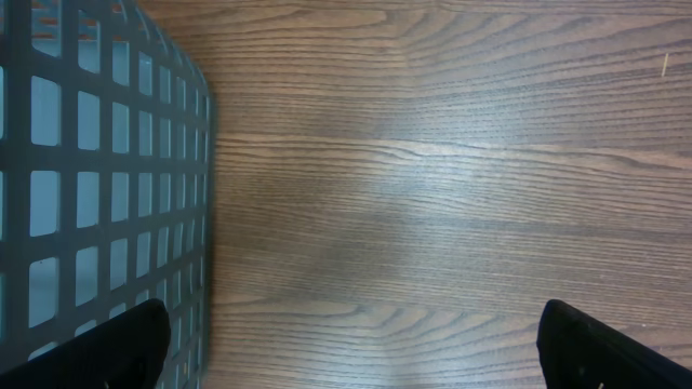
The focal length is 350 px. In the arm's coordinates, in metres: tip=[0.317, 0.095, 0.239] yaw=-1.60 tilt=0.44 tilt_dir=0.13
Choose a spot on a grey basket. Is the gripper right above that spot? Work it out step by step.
Grey basket: pixel (106, 107)
Where the gripper would land: (365, 225)
Gap right in the picture ≈ -0.138 m
Gap up in the picture ≈ 0.079 m
Picture right, in the arm's axes = (cos(yaw), sin(yaw)) = (cos(-1.60), sin(-1.60)) = (-0.029, -1.000)
Picture up, in the arm's axes = (-sin(yaw), cos(yaw)) = (1.000, -0.029)
Move = gap right * picture right + gap up * picture up = -0.138 * (-0.029, -1.000) + 0.079 * (1.000, -0.029) = (0.083, 0.136) m
Goal = tip + move = (0.317, 0.095) + (0.083, 0.136) = (0.400, 0.231) m
Distance to move = sqrt(0.083^2 + 0.136^2) = 0.159 m
Lined up (within 0.02 m)? 0.159 >= 0.02, so no
